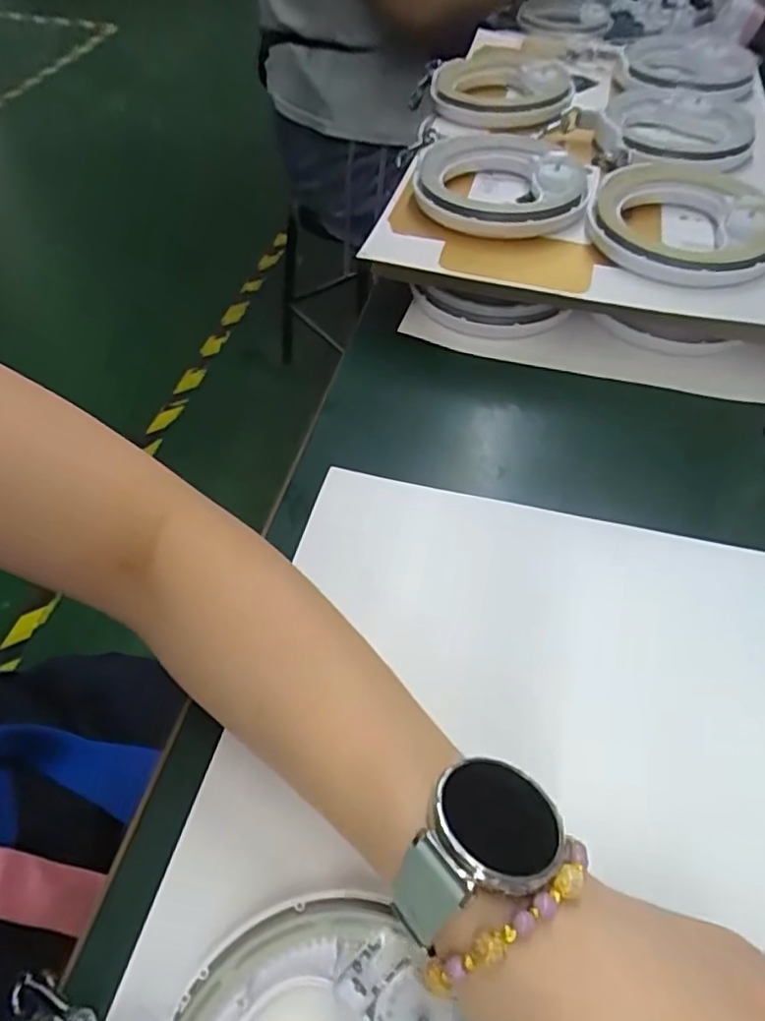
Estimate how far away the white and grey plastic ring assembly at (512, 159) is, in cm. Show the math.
Endpoints: (412, 186), (589, 186)
Physical size ~ 13.4 cm
Apparent size = 589 - 412 = 177 px
Focal length ~ 630 px
Depth = focal length * physical size / apparent size = 630 * 13.4 / 177 = 47.7 cm
